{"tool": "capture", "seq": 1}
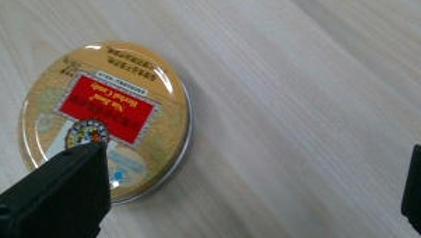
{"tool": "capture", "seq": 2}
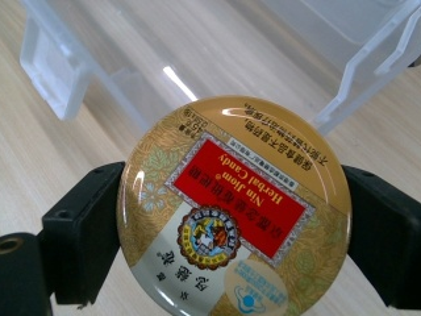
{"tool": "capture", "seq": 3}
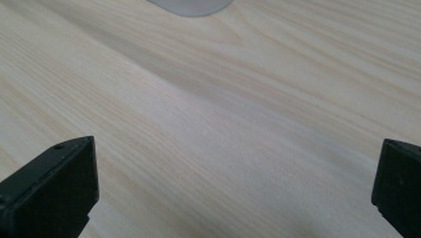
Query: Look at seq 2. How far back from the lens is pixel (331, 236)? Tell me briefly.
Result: Close to 71 mm.
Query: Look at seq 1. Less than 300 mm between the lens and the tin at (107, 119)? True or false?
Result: True
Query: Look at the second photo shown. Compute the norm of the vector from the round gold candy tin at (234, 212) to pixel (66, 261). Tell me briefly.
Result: The distance is about 40 mm.
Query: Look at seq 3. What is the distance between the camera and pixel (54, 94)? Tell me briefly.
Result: Roughly 166 mm.
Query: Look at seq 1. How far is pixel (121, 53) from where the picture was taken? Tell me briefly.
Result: Looks like 134 mm.
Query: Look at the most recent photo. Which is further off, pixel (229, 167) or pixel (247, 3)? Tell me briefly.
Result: That would be pixel (247, 3).
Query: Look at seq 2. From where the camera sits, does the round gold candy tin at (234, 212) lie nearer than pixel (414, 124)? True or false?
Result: True
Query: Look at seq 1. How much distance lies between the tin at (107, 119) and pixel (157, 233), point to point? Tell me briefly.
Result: My estimate is 53 mm.
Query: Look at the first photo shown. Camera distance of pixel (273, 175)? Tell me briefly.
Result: About 135 mm from the camera.
